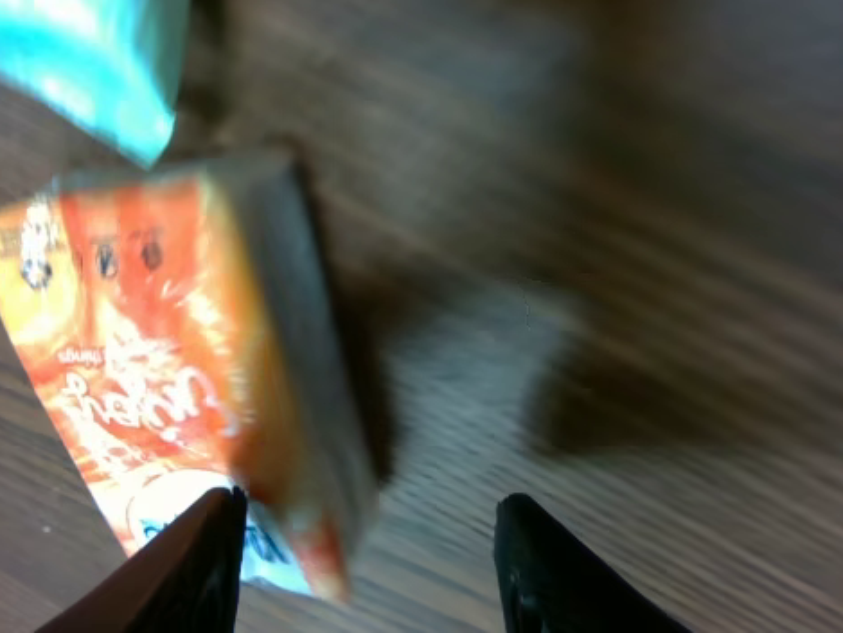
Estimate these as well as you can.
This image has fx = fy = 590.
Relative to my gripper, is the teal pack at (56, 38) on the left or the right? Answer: The answer is left.
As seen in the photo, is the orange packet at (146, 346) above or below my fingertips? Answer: The orange packet at (146, 346) appears above the fingertips in the photo.
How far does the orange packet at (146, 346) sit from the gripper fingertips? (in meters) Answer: Looks like 0.05 meters.
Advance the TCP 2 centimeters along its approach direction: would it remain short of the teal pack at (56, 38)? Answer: nope
